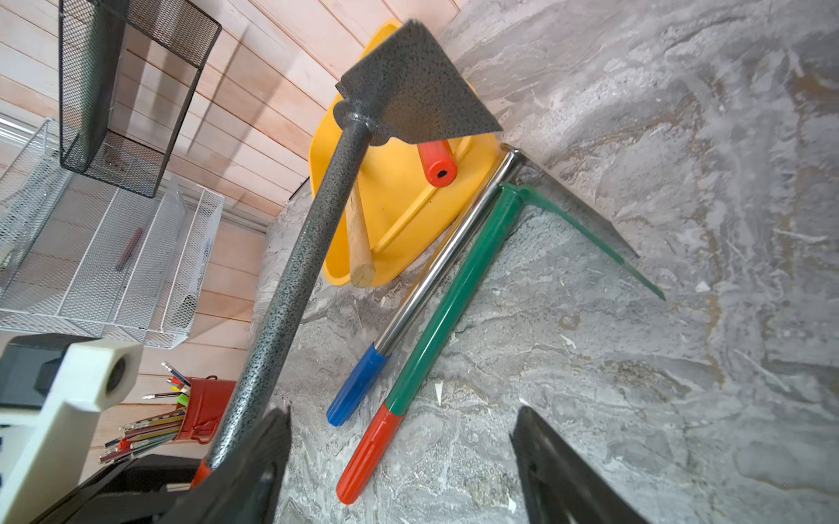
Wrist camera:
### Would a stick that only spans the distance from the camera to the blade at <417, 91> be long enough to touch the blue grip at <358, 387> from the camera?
no

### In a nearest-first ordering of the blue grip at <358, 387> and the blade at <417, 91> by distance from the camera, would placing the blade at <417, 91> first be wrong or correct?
correct

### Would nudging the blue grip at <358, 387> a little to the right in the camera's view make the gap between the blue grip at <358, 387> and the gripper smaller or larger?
smaller

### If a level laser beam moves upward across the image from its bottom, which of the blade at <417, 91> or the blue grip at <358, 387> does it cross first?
the blue grip

